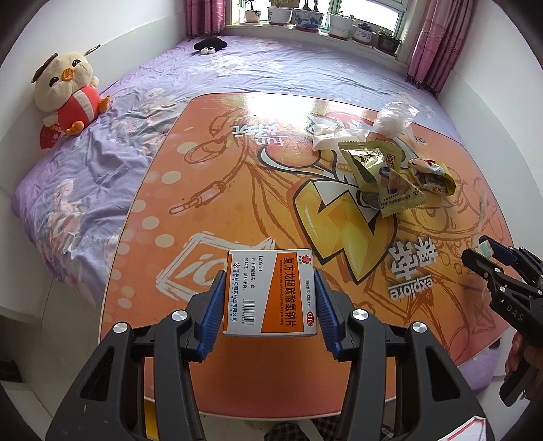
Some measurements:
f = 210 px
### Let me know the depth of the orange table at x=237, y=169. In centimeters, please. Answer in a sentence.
The orange table at x=237, y=169 has a depth from the camera of 19.1cm.

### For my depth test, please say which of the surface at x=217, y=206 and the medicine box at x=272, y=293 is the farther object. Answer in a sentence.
In terms of distance to the camera, between the surface at x=217, y=206 and the medicine box at x=272, y=293 the larger belongs to the surface at x=217, y=206.

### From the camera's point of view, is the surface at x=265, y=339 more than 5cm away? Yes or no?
yes

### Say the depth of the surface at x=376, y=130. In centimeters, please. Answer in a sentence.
In this image, the depth of the surface at x=376, y=130 is roughly 23.8cm.

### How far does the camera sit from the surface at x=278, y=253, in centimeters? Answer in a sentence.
The distance between the lens and the surface at x=278, y=253 is 11.7cm.

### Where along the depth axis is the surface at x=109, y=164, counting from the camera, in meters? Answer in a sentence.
The z-distance from the camera to the surface at x=109, y=164 is 0.497m.

